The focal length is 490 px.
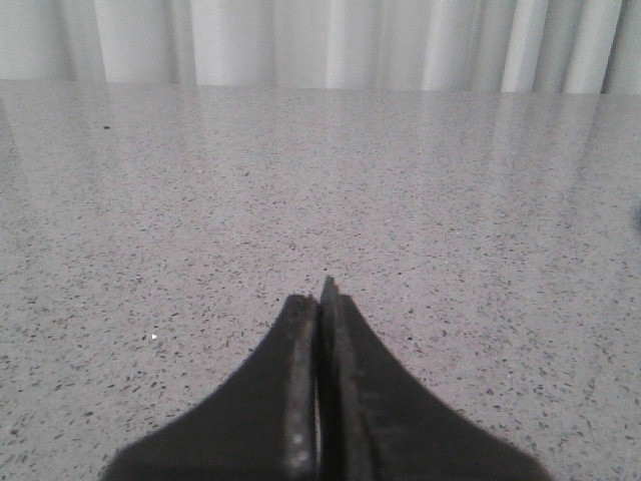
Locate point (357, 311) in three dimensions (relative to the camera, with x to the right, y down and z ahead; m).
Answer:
(0.008, 0.021, 0.109)

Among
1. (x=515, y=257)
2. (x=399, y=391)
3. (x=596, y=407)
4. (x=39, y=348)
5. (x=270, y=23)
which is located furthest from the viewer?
(x=270, y=23)

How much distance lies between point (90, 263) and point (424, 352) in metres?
0.185

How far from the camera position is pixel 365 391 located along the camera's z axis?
0.249 ft

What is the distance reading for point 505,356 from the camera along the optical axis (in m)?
0.213

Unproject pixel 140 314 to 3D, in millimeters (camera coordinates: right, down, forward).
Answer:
(-86, 46, 235)

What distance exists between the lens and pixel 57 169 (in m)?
0.397

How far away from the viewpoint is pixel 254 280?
0.856ft

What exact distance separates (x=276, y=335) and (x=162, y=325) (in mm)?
148

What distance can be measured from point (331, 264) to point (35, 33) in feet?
1.994

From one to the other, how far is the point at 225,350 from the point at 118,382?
0.142ft

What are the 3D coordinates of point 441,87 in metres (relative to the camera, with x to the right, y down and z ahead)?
(0.165, -0.180, 0.681)

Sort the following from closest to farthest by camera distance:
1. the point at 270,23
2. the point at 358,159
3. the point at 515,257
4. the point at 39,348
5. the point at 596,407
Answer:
the point at 596,407
the point at 39,348
the point at 515,257
the point at 358,159
the point at 270,23

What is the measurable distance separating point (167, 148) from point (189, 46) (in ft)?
0.938

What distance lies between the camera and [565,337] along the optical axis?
0.736ft

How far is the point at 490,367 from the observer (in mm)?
207

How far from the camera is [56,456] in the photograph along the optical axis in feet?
0.546

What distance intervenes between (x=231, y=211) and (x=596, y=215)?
0.810ft

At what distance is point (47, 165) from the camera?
403 millimetres

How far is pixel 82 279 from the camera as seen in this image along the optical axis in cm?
25.9

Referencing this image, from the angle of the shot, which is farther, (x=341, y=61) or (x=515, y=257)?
(x=341, y=61)

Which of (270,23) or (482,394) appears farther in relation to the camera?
(270,23)

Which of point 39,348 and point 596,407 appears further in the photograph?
point 39,348
